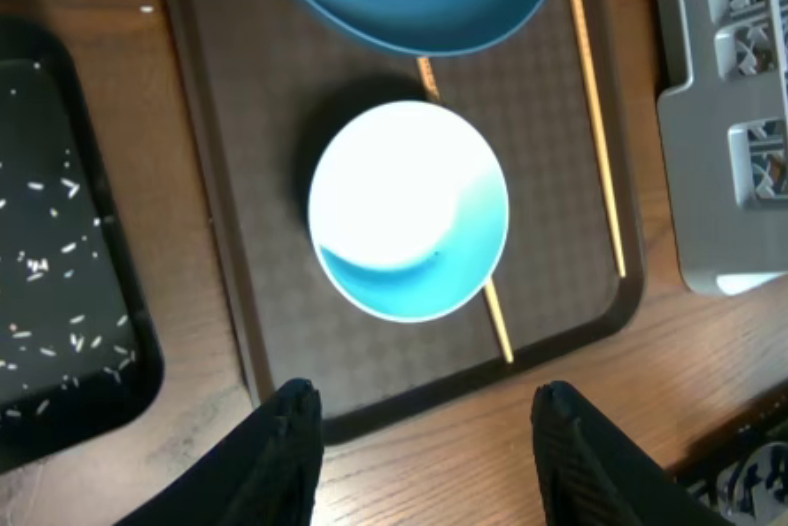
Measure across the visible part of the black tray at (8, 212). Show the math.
Real span: about 20.0 cm
Opposite edges: (8, 20), (8, 470)
Span in the image = 470 - 20 = 450 px
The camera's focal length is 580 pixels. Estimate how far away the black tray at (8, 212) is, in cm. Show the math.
Depth = focal length * real span / span in the image = 580 * 20.0 / 450 = 25.8 cm
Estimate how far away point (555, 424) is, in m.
0.082
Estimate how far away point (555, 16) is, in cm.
42.2
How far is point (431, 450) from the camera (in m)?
0.373
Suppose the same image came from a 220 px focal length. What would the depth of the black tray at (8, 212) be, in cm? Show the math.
Depth = focal length * real span / span in the image = 220 * 20.0 / 450 = 9.8 cm
